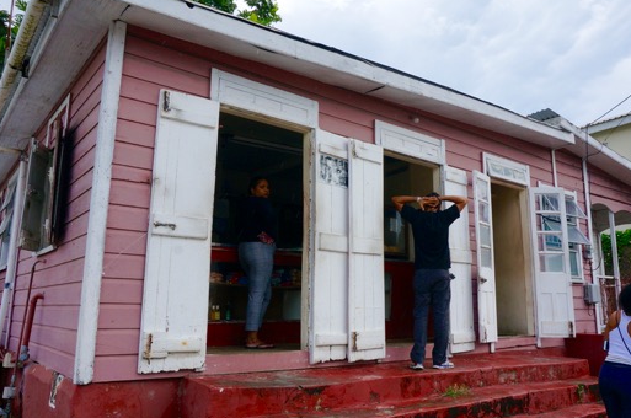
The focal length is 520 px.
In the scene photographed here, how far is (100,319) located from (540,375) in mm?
4227

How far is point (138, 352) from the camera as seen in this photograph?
3.72m

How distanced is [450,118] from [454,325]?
243 centimetres

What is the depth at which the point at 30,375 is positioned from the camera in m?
4.79

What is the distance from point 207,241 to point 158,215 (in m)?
0.42

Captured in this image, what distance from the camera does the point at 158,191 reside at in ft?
13.0

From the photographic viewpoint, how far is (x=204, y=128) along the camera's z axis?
4.27 m

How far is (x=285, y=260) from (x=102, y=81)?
2.98 m

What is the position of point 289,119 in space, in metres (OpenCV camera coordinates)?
(-0.23, -0.81, 4.79)

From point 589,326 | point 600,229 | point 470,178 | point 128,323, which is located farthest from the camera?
point 600,229

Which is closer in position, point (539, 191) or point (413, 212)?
point (413, 212)

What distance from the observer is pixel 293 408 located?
3617 millimetres

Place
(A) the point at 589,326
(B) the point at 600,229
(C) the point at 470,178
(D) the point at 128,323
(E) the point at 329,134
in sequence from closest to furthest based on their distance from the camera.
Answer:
(D) the point at 128,323 → (E) the point at 329,134 → (C) the point at 470,178 → (A) the point at 589,326 → (B) the point at 600,229

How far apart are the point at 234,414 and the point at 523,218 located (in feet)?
16.6

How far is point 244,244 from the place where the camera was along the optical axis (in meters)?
5.26

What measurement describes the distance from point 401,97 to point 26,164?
4843 millimetres

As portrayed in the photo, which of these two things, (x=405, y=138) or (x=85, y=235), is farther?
(x=405, y=138)

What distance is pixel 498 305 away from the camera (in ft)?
23.8

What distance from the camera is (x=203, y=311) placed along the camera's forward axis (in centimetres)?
399

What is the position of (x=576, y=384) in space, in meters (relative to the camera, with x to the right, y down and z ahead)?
(2.66, 1.79, 5.18)

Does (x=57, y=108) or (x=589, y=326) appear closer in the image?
(x=57, y=108)

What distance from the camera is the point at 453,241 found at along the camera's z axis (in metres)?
5.84

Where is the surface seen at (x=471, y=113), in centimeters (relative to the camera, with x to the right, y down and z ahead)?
(184, -112, 606)
